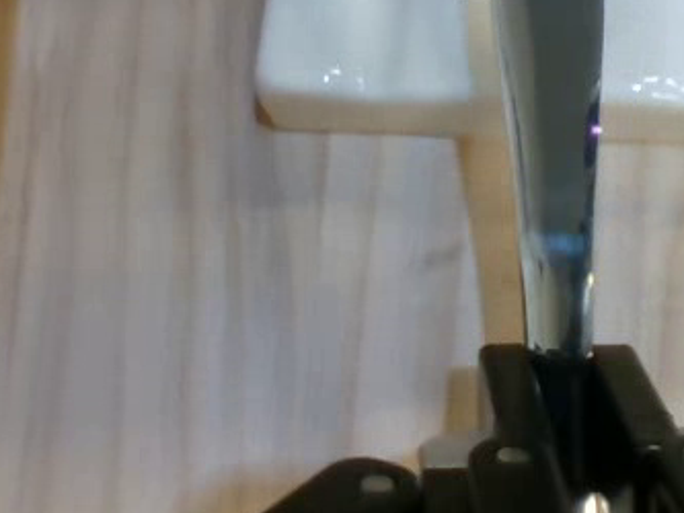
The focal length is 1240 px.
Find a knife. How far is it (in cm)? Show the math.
Position in the image: (549, 19)
Opposite edges: (497, 31), (602, 33)
Apparent span = sqrt((602 - 497)^2 + (33 - 31)^2) = 105 px
Real span ≈ 1.4 cm
Distance from the camera = focal length * real span / apparent span = 1240 * 1.4 / 105 = 16.5 cm
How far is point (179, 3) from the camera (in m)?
0.270
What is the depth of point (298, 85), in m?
0.246
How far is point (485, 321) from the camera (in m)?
0.242
